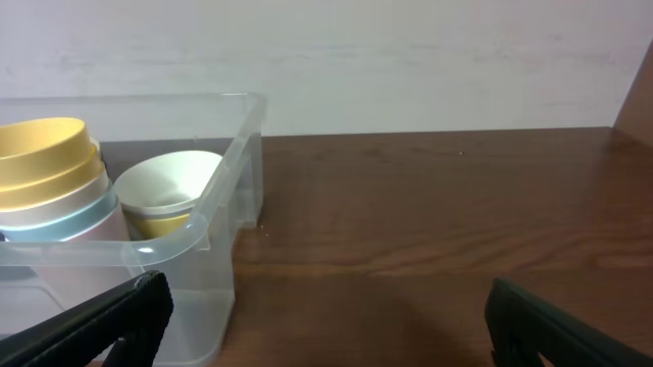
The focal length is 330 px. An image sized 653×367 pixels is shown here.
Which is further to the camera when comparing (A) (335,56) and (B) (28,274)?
(A) (335,56)

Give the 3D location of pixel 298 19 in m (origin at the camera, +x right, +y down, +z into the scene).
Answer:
(-0.039, -0.254, 0.516)

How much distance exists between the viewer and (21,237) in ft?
0.723

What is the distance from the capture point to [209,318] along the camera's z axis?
9.06 inches

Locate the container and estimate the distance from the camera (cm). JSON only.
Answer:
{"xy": [220, 194], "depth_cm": 21.2}

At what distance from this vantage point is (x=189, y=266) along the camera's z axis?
0.640 feet

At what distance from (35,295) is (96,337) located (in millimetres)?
180

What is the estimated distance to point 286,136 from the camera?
0.618 meters

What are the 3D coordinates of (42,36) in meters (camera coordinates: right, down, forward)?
(-0.452, -0.235, 0.527)

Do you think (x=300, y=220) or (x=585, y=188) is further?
(x=585, y=188)

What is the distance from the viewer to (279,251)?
0.354 m

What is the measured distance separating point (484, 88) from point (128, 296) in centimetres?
63.4

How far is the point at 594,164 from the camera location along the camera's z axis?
1.630ft

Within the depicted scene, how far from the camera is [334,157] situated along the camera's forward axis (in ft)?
1.767

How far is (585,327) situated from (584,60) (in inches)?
26.78

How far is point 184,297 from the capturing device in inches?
8.05

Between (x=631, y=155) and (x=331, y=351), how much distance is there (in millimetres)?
576

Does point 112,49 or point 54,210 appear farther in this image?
point 112,49
